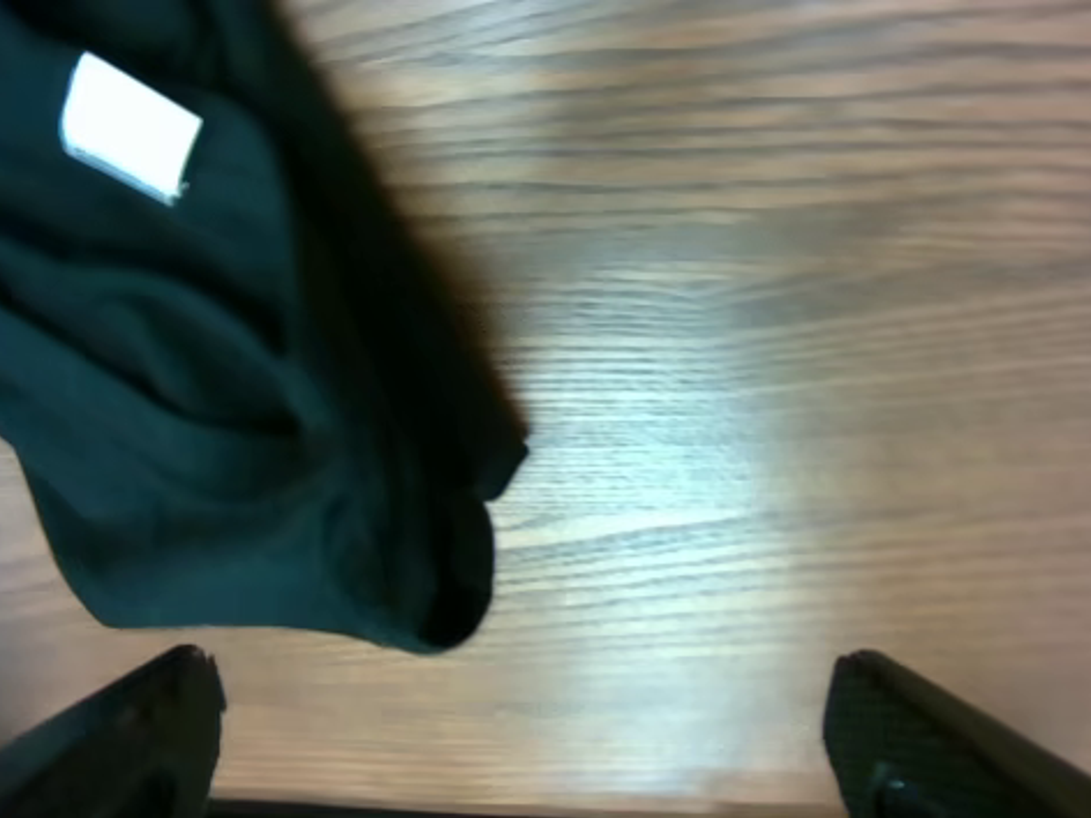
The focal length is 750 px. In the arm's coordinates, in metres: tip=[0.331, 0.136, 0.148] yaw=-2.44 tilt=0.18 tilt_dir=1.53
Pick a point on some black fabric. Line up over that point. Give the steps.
Black fabric: at (213, 366)
Where the gripper would land: (588, 253)
Gap right in the image ≈ -0.115 m
Gap up in the image ≈ -0.032 m
Image right, in the arm's axes = (cos(yaw), sin(yaw)) = (cos(-2.44), sin(-2.44)) = (-0.764, -0.645)
Image up, in the arm's axes = (-sin(yaw), cos(yaw)) = (0.645, -0.764)
Move = gap right · image right + gap up · image up = -0.115 · (-0.764, -0.645) + (-0.032) · (0.645, -0.764) = (0.067, 0.099) m
Target = tip + move = (0.331, 0.136) + (0.067, 0.099) = (0.398, 0.235) m
Length of the move = √(0.067² + 0.099²) = 0.120 m
Lined up before the move (within 0.02 m)? 0.120 ≥ 0.02, so no
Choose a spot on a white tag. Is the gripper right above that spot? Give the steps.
White tag: at (130, 130)
Where the gripper would land: (588, 253)
Gap right in the image ≈ -0.131 m
Gap up in the image ≈ 0.036 m
Image right, in the arm's axes = (cos(yaw), sin(yaw)) = (cos(-2.44), sin(-2.44)) = (-0.764, -0.645)
Image up, in the arm's axes = (-sin(yaw), cos(yaw)) = (0.645, -0.764)
Move = gap right · image right + gap up · image up = -0.131 · (-0.764, -0.645) + 0.036 · (0.645, -0.764) = (0.123, 0.057) m
Target = tip + move = (0.331, 0.136) + (0.123, 0.057) = (0.454, 0.193) m
Length of the move = √(0.123² + 0.057²) = 0.136 m
Lined up (within 0.02 m)? 0.136 ≥ 0.02, so no
